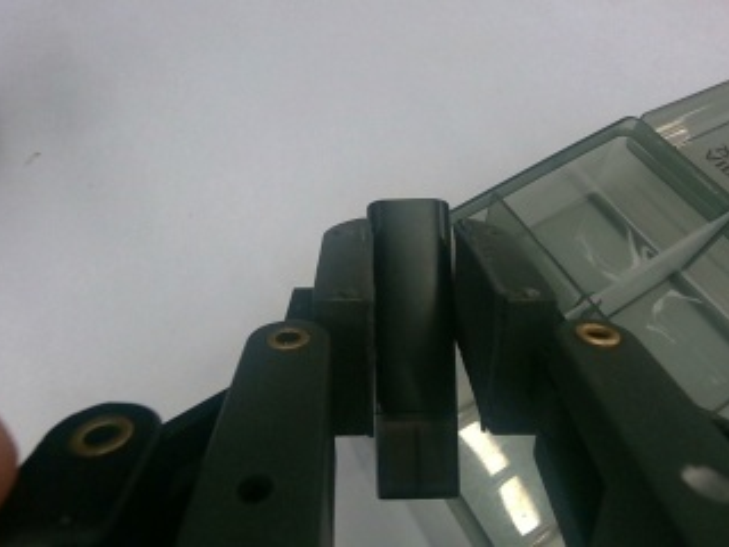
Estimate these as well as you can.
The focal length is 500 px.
### Range to the spot at <395, 399>?
About 9.4 centimeters

### Is it more than 45 centimeters from the camera to the spot at <588, 158>? Answer yes or no.
No

### Which is at less depth: the spot at <607, 46> or the spot at <12, 263>?
The spot at <12, 263>

### Estimate the distance from the camera to the spot at <69, 274>.
About 20.9 centimeters

### the depth at the spot at <181, 174>?
About 23.0 centimeters

### How far from the camera would you say the spot at <201, 140> is?
About 24.0 centimeters

### For the log: distance between the spot at <607, 46> and the spot at <12, 263>?
About 30.0 centimeters

